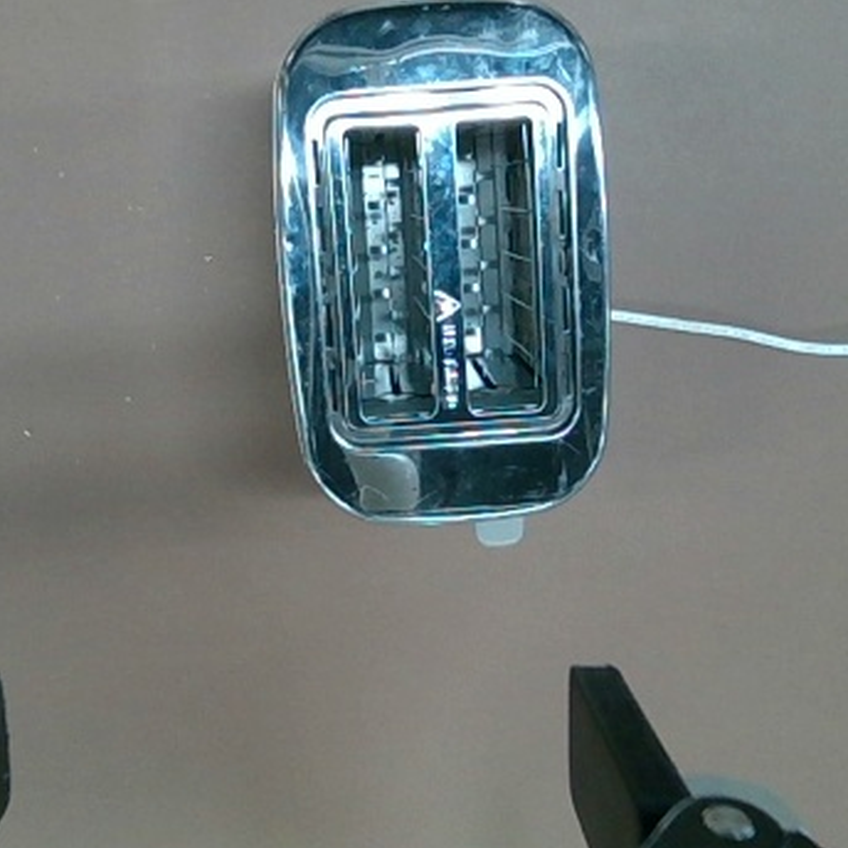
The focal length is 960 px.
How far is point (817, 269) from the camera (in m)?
0.624
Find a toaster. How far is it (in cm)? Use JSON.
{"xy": [440, 188], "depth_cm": 44.5}
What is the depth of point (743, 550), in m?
0.653
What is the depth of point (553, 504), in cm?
46.7
